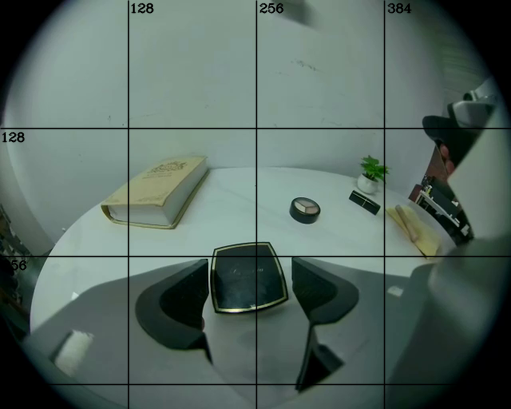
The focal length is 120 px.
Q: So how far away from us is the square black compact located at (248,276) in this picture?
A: roughly 9.9cm
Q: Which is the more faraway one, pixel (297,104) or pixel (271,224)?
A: pixel (297,104)
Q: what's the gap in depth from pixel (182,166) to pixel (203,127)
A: roughly 4.5cm
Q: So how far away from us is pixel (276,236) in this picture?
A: roughly 16.1cm
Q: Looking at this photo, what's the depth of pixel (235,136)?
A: roughly 30.9cm
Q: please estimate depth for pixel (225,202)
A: roughly 22.0cm
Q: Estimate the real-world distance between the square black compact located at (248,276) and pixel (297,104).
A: roughly 40.8cm
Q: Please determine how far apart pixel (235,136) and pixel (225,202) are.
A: roughly 20.6cm
